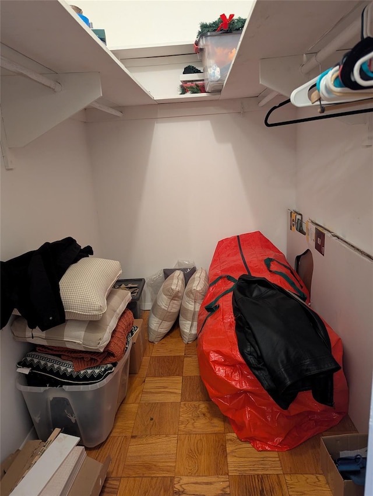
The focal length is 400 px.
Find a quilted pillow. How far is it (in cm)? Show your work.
Position in the image: (77, 328)
Edges: (15, 339), (130, 300)
Apparent size = √((130 - 15)² + (339 - 300)²) = 121 px
Actual size ≈ 44.8 cm
Distance = focal length · actual size / apparent size = 400 · 44.8 / 121 = 148.1 cm
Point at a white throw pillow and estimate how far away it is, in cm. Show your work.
Position in the image: (166, 306)
Edges: (152, 342), (180, 270)
Apparent size = √((180 - 152)² + (342 - 270)²) = 77 px
Actual size ≈ 43.1 cm
Distance = focal length · actual size / apparent size = 400 · 43.1 / 77 = 223.9 cm
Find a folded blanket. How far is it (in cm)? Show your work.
Position in the image: (99, 356)
Edges: (41, 352), (133, 324)
Apparent size = √((133 - 41)² + (352 - 324)²) = 96 px
Actual size ≈ 37.1 cm
Distance = focal length · actual size / apparent size = 400 · 37.1 / 96 = 154.6 cm
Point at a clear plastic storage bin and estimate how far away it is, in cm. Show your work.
Position in the image: (77, 405)
Edges: (31, 416), (125, 394)
Apparent size = √((125 - 31)² + (416 - 394)²) = 97 px
Actual size ≈ 37.2 cm
Distance = focal length · actual size / apparent size = 400 · 37.2 / 97 = 153.4 cm
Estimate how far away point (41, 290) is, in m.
1.35
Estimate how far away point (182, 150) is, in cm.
236.7
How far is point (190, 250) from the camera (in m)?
2.55
